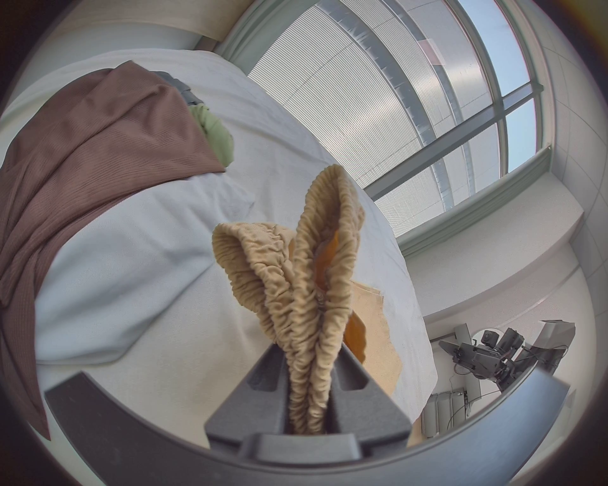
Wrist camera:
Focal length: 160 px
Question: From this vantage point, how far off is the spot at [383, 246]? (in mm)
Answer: 821

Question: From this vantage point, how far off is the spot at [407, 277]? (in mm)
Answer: 1030

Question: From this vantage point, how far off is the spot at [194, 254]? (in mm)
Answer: 141

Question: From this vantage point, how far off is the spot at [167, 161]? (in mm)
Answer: 128

